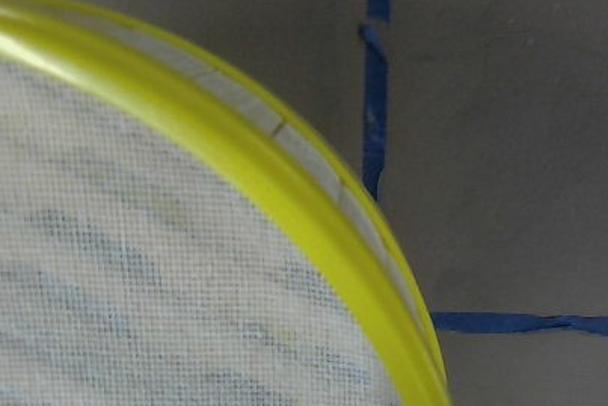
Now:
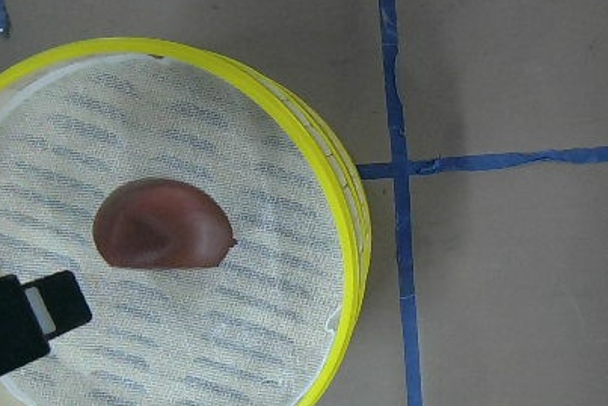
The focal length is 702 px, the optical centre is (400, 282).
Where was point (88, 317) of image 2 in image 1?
moved
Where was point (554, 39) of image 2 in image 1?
[594, 175]
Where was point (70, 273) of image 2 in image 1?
moved
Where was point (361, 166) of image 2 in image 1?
hidden
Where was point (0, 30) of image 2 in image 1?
out of view
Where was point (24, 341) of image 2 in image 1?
moved
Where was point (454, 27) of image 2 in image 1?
[465, 144]
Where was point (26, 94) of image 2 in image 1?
out of view
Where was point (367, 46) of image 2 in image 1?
[342, 154]
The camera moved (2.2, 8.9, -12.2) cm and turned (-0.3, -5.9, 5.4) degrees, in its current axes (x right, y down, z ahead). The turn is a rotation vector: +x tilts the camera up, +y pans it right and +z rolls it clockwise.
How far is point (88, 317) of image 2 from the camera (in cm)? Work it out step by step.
Match in image 1: it moved, so can't triangulate
Depth by eye ≈ 25.5 cm
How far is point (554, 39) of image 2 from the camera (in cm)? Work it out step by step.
Match in image 1: (594, 175)
Lens distortion: small
With the camera's turn undone = (594, 175) rotated by (0.3, 5.9, -5.4) degrees = (663, 146)
Parallax in x = 663 − 554 = 109 px
Pixels from centre = 663 − 400 = 263 px
Depth = (focal length × move right − pixels from centre × move ahead) / parallax = (702 × 2.2 − 263 × (-12.2)) / 109 = (1544.4 − (-3208.6)) / 109 = 4753 / 109 = 43.6 cm
